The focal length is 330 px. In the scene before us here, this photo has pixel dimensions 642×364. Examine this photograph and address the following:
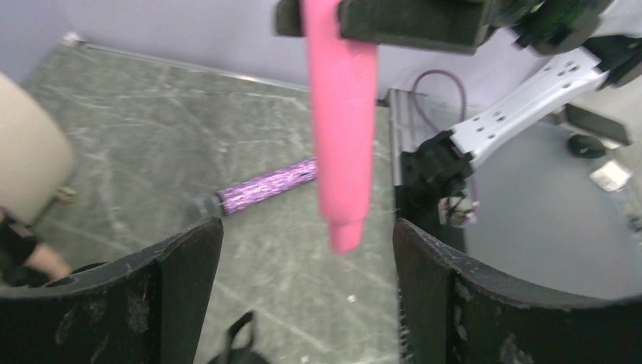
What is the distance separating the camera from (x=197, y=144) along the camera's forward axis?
58.7cm

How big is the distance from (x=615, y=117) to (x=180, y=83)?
3.601 ft

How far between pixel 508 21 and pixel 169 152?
524 mm

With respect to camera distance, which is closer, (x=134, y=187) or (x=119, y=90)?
(x=134, y=187)

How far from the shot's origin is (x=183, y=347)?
0.107 meters

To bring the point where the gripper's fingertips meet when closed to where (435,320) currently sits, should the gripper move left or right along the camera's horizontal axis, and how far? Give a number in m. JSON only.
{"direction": "right", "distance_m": 0.039}

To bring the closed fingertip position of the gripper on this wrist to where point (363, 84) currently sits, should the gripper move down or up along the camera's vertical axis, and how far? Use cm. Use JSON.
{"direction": "up", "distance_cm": 6.4}

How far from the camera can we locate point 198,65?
70.0 centimetres

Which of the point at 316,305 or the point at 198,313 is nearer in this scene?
the point at 198,313

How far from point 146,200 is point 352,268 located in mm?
341

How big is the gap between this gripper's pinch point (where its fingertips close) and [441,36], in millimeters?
108

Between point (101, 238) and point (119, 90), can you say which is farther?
point (119, 90)

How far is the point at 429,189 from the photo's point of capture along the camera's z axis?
535 mm

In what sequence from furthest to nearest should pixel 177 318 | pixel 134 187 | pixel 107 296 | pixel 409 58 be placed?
pixel 409 58
pixel 134 187
pixel 177 318
pixel 107 296

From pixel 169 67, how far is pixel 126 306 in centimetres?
71.7

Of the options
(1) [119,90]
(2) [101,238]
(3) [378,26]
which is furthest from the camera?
(1) [119,90]

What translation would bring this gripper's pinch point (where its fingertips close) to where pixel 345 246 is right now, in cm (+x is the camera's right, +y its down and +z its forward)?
(2.3, 2.4, 6.6)

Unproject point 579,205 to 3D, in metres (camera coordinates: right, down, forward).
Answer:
(0.538, 0.045, 0.671)

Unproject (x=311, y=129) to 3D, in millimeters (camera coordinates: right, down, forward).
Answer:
(-17, -109, 654)

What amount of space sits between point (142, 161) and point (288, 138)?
0.847 ft

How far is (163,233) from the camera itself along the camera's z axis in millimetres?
488

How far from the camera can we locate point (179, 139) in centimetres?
58.6

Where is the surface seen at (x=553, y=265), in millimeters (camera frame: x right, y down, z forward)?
(418, 145, 578)

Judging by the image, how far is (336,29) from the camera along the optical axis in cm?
13.7

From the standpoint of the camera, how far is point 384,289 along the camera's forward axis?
50.2cm

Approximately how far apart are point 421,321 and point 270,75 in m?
0.727

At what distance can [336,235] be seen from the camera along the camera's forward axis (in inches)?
8.26
